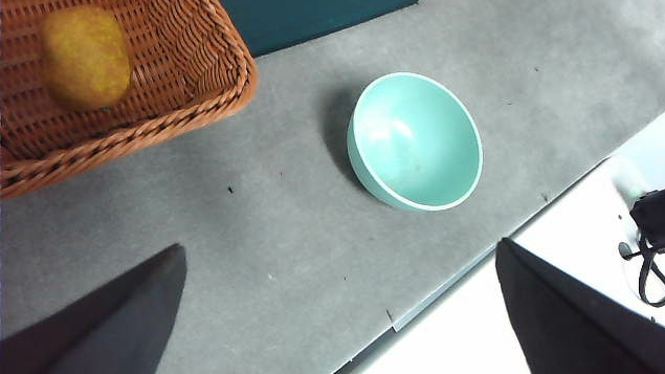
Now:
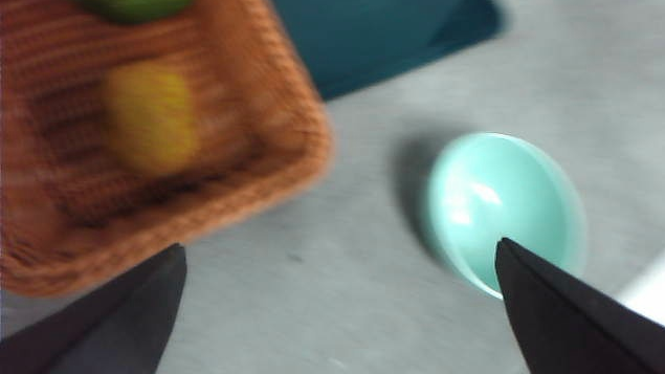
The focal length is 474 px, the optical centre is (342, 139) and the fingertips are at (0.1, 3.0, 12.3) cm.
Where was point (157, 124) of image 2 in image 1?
[91, 57]
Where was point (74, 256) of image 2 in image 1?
[13, 167]
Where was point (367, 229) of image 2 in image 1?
[296, 165]
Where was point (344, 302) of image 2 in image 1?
[275, 226]
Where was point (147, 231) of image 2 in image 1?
[81, 145]
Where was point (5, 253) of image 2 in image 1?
out of view
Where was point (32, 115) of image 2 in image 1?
out of view
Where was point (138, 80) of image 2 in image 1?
[74, 19]
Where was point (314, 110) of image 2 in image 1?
[241, 49]
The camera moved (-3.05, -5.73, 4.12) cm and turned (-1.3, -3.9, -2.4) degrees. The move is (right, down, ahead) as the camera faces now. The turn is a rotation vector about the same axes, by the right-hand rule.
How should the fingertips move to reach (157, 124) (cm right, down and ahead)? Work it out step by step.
In image 1: (91, 57)
Lens distortion: small
Corrected for the turn = (91, 57) rotated by (1.3, 3.9, 2.4) degrees = (134, 39)
Shift in y = 39 − 124 = -85 px
Pixels from centre = 39 − 139 = -100 px
Depth = (focal length × move down − pixels from centre × move ahead) / shift = (474 × (-5.73) − (-100) × 4.12) / (-85) = (-2716.02 − (-412)) / (-85) = -2304.02 / (-85) = 27.1 cm
Right of the camera = (x − centre x) × depth / focal length = (157 − 342) × 27.1 / 474 = -10.6 cm
Down from the camera = (y − centre y) × depth / focal length = (124 − 139) × 27.1 / 474 = -0.9 cm
Offset = (right, down, depth) − fingertips = (-10.6, -0.9, 27.1) − (0.1, 3.0, 12.3) = (-10.7, -3.9, 14.8) cm
Is that point where the fingertips would close? no
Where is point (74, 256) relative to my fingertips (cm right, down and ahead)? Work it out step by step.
In image 1: (13, 167)
Lens distortion: small
Corrected for the turn = (13, 167) rotated by (1.3, 3.9, 2.4) degrees = (58, 143)
Shift in y = 143 − 256 = -113 px
Pixels from centre = 143 − 139 = 4 px
Depth = (focal length × move down − pixels from centre × move ahead) / shift = (474 × (-5.73) − 4 × 4.12) / (-113) = (-2716.02 − 16.48) / (-113) = -2732.5 / (-113) = 24.2 cm
Right of the camera = (x − centre x) × depth / focal length = (74 − 342) × 24.2 / 474 = -13.7 cm
Down from the camera = (y − centre y) × depth / focal length = (256 − 139) × 24.2 / 474 = 6.0 cm
Offset = (right, down, depth) − fingertips = (-13.7, 6.0, 24.2) − (0.1, 3.0, 12.3) = (-13.8, 3.0, 11.9) cm
Is that point where the fingertips would close? no
